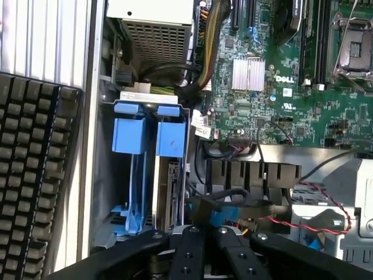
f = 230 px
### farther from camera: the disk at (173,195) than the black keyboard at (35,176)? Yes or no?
No

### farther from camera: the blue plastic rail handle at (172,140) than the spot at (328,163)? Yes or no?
No

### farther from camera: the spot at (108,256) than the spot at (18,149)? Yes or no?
No

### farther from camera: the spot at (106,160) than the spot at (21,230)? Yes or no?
No

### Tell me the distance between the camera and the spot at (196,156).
317 millimetres

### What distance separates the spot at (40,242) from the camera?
302 millimetres

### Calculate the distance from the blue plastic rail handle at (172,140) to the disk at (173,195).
46 millimetres

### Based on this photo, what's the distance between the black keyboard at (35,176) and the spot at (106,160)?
166 millimetres

